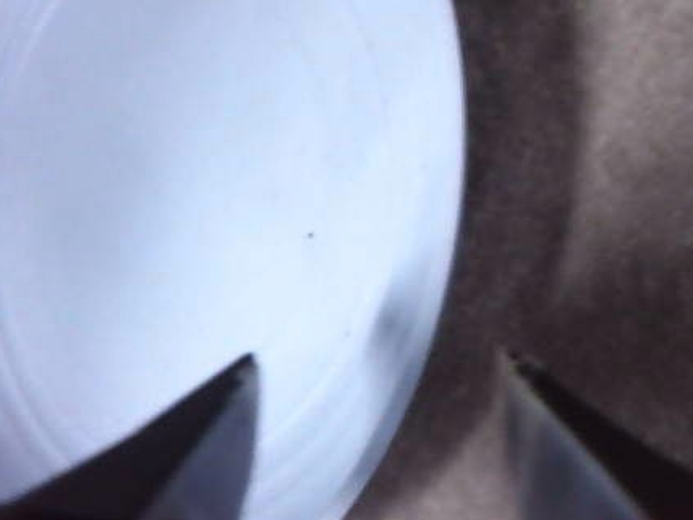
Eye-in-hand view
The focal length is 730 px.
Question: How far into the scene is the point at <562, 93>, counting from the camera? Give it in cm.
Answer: It's roughly 13.1 cm from the lens.

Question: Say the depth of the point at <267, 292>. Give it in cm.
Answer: Roughly 16.8 cm from the viewpoint.

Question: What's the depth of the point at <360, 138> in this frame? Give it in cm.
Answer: Maybe 15.4 cm.

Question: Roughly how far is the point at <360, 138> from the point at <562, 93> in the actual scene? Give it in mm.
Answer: Around 44 mm.

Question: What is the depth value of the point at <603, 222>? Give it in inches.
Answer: 5.0 in.

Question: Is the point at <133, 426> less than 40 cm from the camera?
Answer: yes

